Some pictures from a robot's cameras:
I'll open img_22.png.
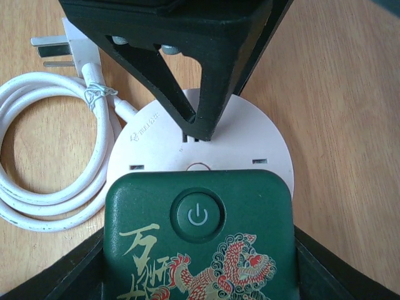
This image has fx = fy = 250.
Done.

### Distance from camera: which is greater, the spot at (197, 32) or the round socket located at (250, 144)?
the round socket located at (250, 144)

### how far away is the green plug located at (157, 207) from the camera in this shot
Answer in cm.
~7.1 centimeters

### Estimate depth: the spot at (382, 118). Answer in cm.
~15.8 centimeters

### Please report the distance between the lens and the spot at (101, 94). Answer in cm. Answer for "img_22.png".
~15.0 centimeters

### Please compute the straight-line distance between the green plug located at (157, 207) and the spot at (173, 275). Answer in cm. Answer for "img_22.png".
~1.9 centimeters

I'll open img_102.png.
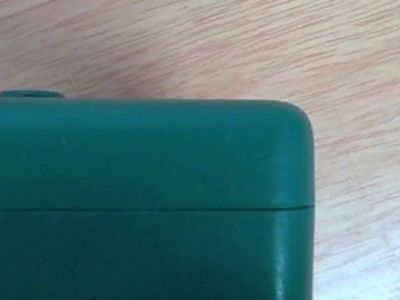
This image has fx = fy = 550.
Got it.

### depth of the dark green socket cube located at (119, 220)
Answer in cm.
~7.1 centimeters

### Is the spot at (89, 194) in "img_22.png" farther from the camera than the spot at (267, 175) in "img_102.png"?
yep

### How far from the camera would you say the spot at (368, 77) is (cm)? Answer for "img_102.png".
~15.5 centimeters

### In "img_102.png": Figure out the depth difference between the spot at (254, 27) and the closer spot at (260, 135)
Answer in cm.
~7.4 centimeters

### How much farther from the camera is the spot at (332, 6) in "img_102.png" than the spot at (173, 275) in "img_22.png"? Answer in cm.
8.5 centimeters

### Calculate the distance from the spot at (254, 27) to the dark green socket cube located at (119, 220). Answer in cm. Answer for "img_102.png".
~9.3 centimeters

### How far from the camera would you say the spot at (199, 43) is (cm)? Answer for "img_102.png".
~14.8 centimeters

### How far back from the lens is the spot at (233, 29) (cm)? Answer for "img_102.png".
~14.9 centimeters

